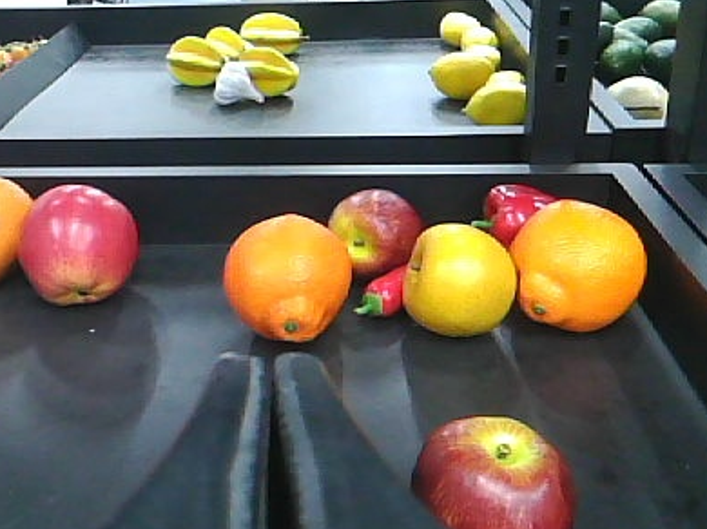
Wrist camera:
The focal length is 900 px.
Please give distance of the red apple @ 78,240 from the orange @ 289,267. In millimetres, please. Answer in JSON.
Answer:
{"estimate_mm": 176}
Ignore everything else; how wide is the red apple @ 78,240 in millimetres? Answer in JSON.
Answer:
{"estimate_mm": 93}
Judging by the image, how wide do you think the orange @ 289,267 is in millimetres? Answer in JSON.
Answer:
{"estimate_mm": 92}
